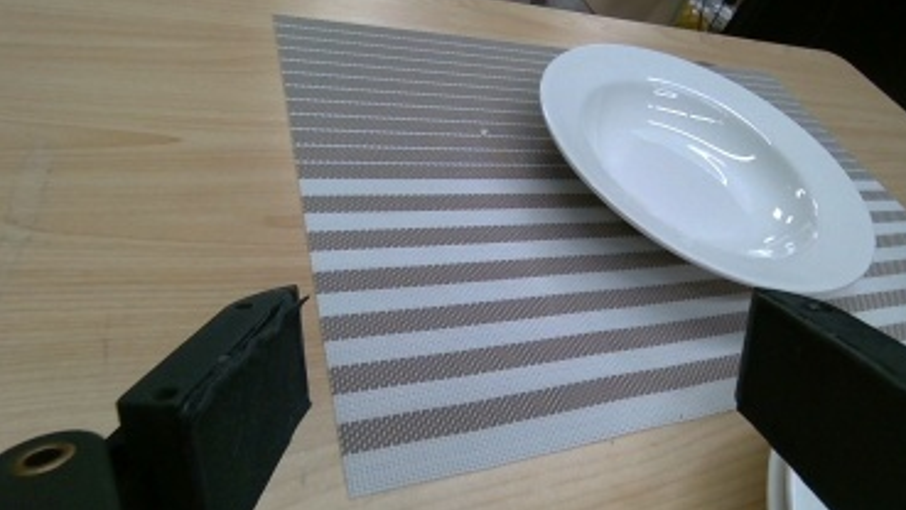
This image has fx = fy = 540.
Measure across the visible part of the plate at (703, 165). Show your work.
Real span ≈ 20.4 cm
Opposite edges: (545, 71), (867, 264)
Span in pixels = √((867 - 545)² + (264 - 71)²) = 375 px
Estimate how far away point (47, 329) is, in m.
0.181
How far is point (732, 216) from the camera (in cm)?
33.1
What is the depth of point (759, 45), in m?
0.550
